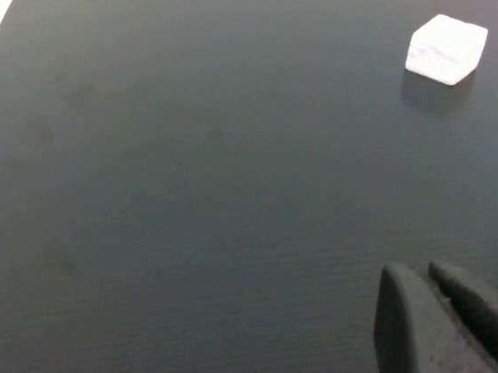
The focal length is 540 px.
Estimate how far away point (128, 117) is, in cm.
34.9
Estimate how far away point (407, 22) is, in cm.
42.7
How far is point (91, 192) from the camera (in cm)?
29.4
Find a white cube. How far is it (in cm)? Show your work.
Pixel: (447, 46)
Edge pixels: (411, 38), (478, 60)
Apparent size = √((478 − 411)² + (60 − 38)²) = 71 px
Real size ≈ 4.4 cm
Distance from the camera = focal length × real size ÷ apparent size = 540 × 4.4 ÷ 71 = 33.5 cm
